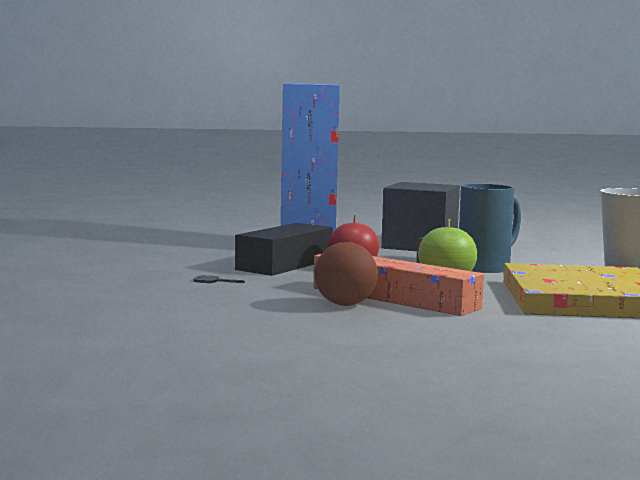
**Who's closer to the camera, pixel x=441, y=29 or the box at x=574, y=290? Answer in JSON.**
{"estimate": "box at x=574, y=290"}

**What's the straight distance from the box at x=574, y=290 over to pixel x=283, y=158, in meters? Answer in JSON.**
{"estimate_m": 0.45}

**Please tell me the depth of pixel x=591, y=285 as seen from the camera. (in meters) Answer in JSON.**
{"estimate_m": 1.03}

**camera distance: pixel x=150, y=38 less than pixel x=283, y=158? Answer in JSON.**
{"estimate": false}

**Please tell me the depth of pixel x=473, y=211 as seen from the camera. (in meters) Answer in JSON.**
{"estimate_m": 1.20}

**Depth of pixel x=419, y=207 from the viewer, in meters? Answer in JSON.**
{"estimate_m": 1.34}

